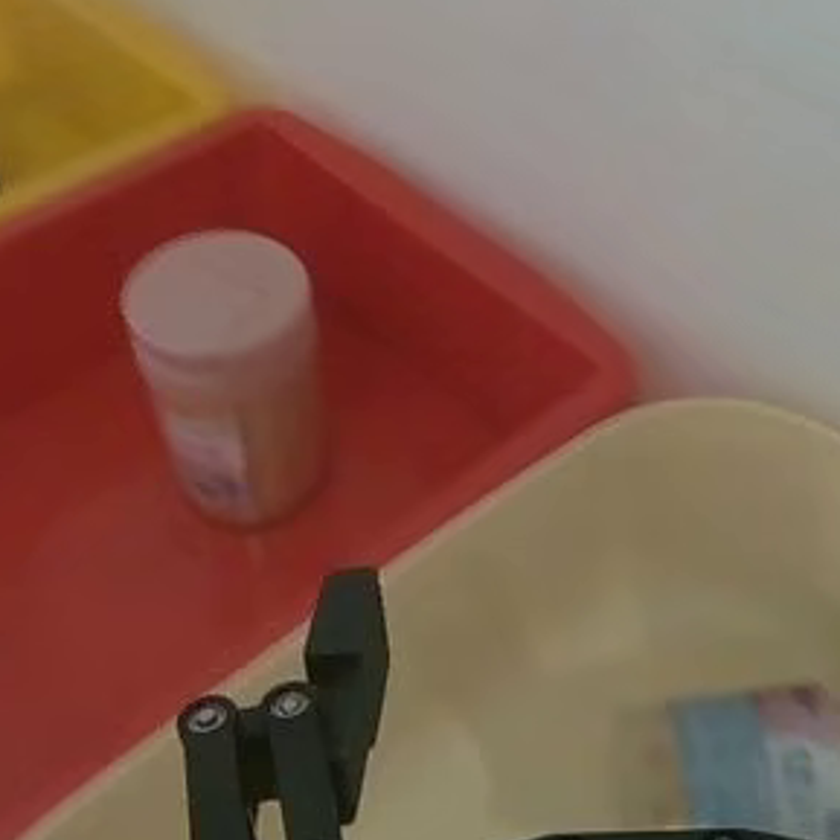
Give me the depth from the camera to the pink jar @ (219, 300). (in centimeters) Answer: Its depth is about 30.6 cm.
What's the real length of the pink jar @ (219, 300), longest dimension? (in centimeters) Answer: Best guess, 8.8 cm.
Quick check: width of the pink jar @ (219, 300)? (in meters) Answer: It's about 0.045 m across.
